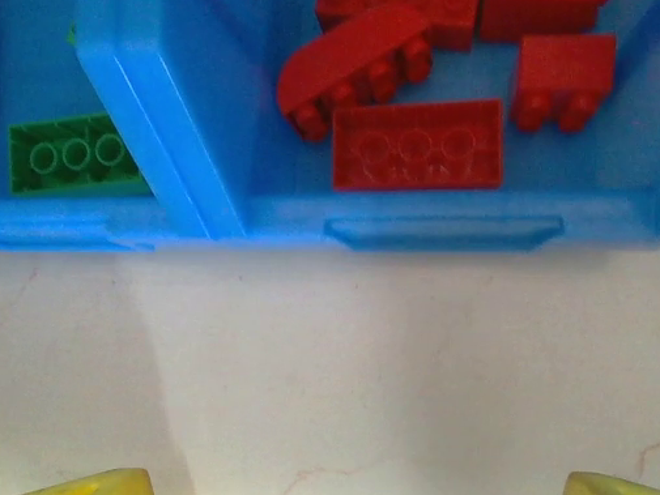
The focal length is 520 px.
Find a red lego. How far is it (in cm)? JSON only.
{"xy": [425, 145], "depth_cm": 19.6}
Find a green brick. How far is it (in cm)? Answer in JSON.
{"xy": [64, 156], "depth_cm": 21.7}
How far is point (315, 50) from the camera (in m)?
0.193
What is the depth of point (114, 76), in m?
0.124
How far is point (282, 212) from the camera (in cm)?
17.1
